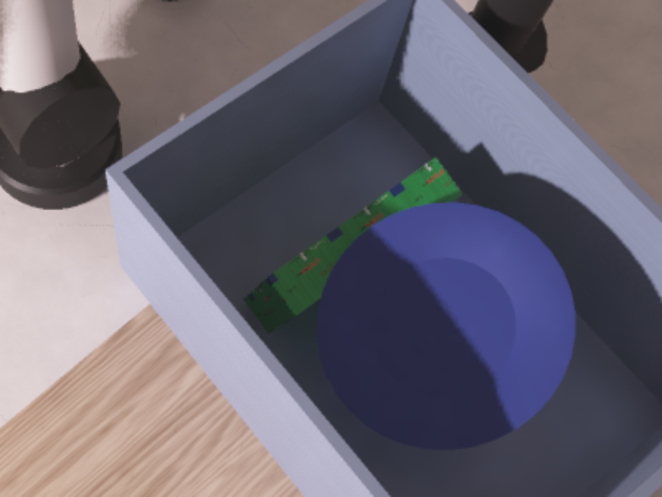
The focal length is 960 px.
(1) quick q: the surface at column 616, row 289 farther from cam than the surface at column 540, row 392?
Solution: Yes
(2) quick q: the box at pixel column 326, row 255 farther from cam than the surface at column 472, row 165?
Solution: No
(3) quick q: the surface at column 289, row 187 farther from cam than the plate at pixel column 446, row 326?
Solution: Yes
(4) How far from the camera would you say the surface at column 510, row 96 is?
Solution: It's roughly 0.77 m from the lens.
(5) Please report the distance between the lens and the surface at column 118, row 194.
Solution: Its depth is about 0.68 m.
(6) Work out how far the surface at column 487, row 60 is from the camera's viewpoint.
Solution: The depth is 0.77 m.
